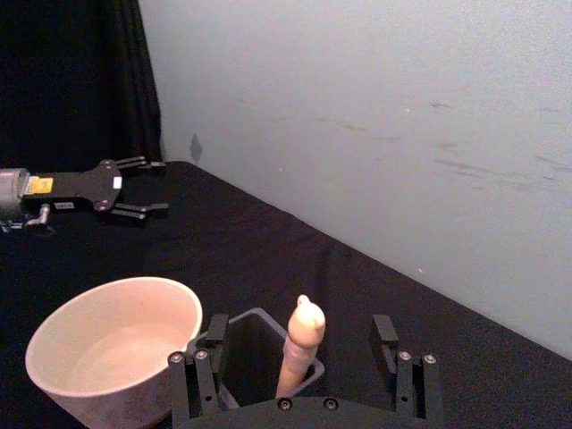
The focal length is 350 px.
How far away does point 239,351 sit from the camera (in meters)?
0.23

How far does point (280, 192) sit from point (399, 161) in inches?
10.48

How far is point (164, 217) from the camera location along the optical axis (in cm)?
40.6

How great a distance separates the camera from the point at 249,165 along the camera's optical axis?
708 millimetres

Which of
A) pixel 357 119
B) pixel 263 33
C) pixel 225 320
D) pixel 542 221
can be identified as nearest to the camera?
pixel 225 320

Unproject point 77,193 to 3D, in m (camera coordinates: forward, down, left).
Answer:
(0.386, -0.023, 0.228)

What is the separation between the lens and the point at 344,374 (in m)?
0.34

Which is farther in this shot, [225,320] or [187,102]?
[187,102]

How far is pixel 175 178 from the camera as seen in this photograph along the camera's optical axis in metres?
0.82

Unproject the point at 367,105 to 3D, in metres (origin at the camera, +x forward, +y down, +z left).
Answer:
(0.448, -0.139, -0.107)

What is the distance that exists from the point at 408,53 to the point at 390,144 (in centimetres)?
10.5

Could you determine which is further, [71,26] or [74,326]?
[71,26]

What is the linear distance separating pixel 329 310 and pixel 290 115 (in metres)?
0.32

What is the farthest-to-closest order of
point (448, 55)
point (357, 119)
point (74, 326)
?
point (357, 119)
point (448, 55)
point (74, 326)

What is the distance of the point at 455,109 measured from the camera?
1.197 feet

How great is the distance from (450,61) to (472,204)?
151mm

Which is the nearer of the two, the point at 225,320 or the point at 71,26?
the point at 225,320

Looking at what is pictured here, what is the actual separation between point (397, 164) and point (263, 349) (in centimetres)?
30.5

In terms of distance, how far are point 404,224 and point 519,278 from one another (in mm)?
140

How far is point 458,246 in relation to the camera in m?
0.41

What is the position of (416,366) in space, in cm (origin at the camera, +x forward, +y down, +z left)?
(13.3, 5.8, -5.0)

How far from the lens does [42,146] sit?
0.88 meters

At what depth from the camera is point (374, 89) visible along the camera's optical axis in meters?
0.43
